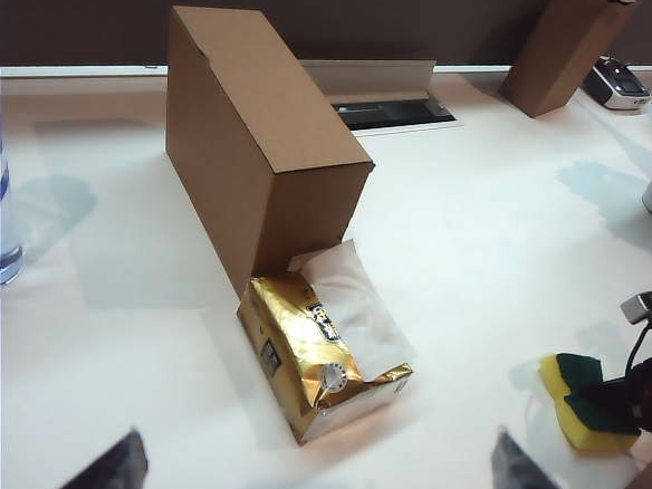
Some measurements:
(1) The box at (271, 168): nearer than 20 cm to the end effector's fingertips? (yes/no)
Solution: No
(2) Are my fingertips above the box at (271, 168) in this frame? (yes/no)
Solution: No
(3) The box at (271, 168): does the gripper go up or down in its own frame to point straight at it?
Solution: Down
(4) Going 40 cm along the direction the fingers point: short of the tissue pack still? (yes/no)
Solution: No
